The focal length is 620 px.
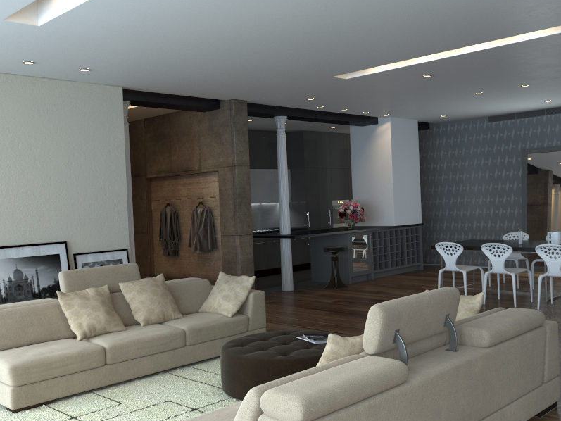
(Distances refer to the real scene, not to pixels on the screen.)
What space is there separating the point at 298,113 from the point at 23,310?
6.15 m

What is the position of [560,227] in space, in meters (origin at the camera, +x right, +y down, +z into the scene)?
(5.06, 0.31, 11.18)

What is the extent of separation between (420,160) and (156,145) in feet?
19.3

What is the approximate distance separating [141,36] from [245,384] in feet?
10.2

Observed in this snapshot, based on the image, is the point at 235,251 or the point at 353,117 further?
the point at 353,117

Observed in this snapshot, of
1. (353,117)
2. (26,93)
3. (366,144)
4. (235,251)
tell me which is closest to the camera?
(26,93)

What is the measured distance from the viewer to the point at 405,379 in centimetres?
298

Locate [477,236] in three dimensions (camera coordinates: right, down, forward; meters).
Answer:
(3.97, 0.52, 12.51)

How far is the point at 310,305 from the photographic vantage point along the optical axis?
882 centimetres

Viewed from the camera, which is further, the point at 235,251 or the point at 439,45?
the point at 235,251

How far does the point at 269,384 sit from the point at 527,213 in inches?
396

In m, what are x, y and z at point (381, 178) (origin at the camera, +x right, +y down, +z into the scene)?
(1.93, -0.61, 11.93)

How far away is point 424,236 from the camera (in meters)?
13.4

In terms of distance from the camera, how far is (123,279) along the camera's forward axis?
6042 mm

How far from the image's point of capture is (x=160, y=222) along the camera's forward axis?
413 inches

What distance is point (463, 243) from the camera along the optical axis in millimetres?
9407

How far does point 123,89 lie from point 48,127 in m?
1.33

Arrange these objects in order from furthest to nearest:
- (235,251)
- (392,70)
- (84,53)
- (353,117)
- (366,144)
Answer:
1. (366,144)
2. (353,117)
3. (235,251)
4. (392,70)
5. (84,53)

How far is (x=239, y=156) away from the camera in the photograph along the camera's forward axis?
9.07 m

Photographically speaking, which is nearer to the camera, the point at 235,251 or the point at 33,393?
the point at 33,393

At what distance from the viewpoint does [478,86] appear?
879 cm

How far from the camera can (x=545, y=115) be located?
11.4 metres

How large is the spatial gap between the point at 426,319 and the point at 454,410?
19.1 inches
